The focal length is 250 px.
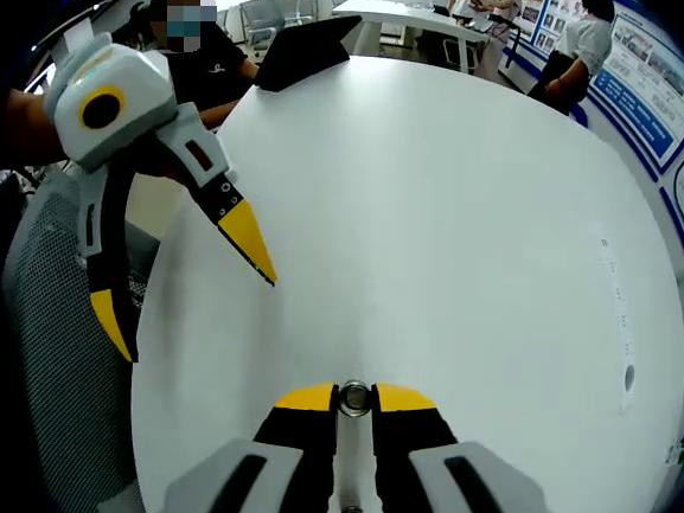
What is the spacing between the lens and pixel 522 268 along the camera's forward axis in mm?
203

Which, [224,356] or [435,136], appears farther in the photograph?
[435,136]

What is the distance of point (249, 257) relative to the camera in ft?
0.401

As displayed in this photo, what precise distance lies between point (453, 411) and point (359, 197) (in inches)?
8.13

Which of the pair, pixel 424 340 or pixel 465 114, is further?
pixel 465 114

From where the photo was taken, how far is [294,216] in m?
0.228

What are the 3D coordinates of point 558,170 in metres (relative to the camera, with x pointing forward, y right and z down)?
(0.286, 0.362, -0.153)

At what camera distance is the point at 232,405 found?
152mm

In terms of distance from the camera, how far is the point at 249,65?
25.11 inches

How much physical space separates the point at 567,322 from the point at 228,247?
0.347 meters

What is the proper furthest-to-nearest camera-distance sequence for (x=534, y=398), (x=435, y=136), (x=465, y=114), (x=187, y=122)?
1. (x=465, y=114)
2. (x=435, y=136)
3. (x=534, y=398)
4. (x=187, y=122)

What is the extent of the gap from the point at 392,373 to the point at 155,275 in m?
0.237

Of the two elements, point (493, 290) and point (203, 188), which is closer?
point (203, 188)

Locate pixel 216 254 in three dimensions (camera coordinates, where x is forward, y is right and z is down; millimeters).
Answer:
(210, -116, -3)

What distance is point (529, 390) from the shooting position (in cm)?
14.9

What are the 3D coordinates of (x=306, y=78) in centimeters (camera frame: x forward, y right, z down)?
(37.9, -7.0, -33.2)

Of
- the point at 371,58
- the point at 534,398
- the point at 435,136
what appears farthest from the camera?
the point at 371,58

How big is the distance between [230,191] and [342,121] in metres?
0.239

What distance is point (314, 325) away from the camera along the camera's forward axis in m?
0.182

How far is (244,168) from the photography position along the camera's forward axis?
0.857 feet

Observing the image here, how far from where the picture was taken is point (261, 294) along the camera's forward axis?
7.60 inches

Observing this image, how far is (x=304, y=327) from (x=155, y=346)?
5.64 inches

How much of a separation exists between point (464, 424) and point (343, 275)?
15.6cm
